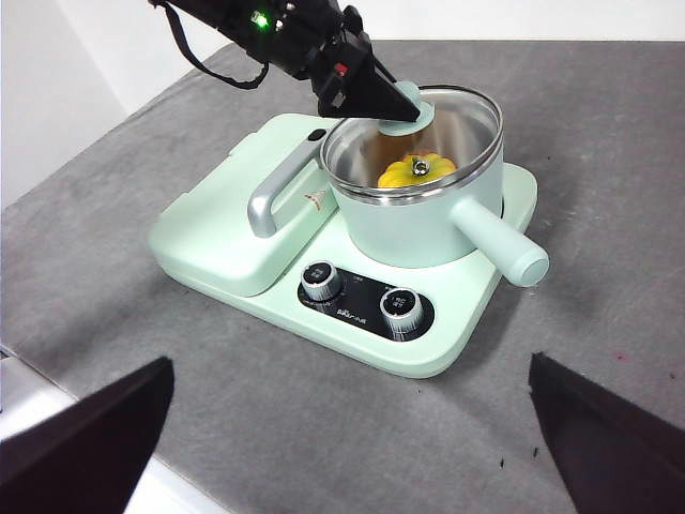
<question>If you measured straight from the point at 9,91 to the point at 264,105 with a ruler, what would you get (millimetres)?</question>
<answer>I'd say 897 mm.</answer>
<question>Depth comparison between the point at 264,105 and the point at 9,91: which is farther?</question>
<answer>the point at 9,91</answer>
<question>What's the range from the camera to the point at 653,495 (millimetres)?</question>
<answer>It's 79 mm away.</answer>
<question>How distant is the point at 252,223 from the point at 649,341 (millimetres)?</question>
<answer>Somewhere around 359 mm.</answer>
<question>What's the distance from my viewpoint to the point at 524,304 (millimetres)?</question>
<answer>Roughly 448 mm from the viewpoint.</answer>
